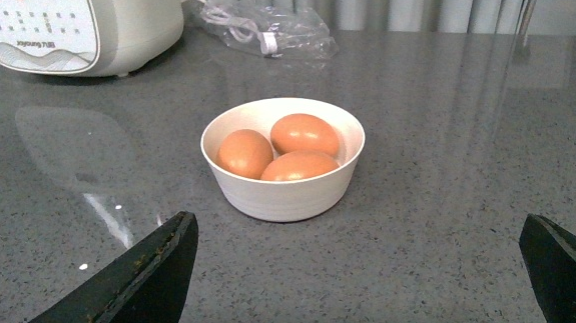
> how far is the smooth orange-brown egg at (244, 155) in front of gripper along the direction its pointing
The approach-axis offset between the TCP and the smooth orange-brown egg at (244, 155) is 16.1 centimeters.
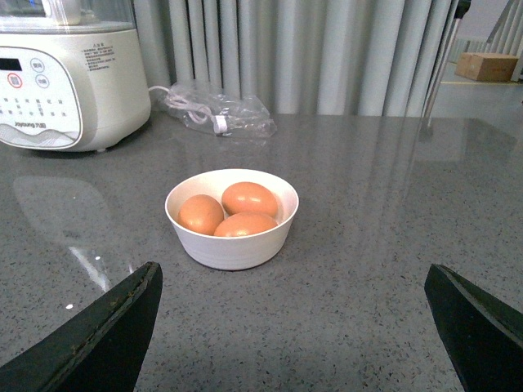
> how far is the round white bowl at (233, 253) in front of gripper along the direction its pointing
The approach-axis offset between the TCP and the round white bowl at (233, 253) is 12.5 centimeters.
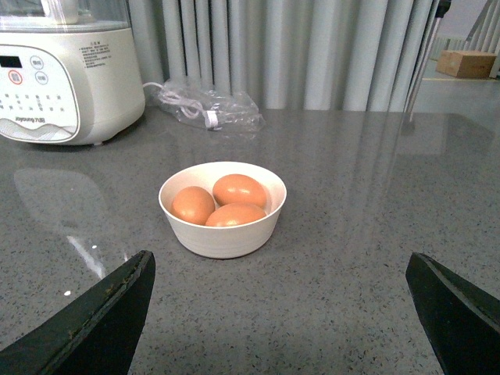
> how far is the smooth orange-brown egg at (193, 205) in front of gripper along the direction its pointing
The approach-axis offset between the TCP and the smooth orange-brown egg at (193, 205) is 16.2 centimeters.
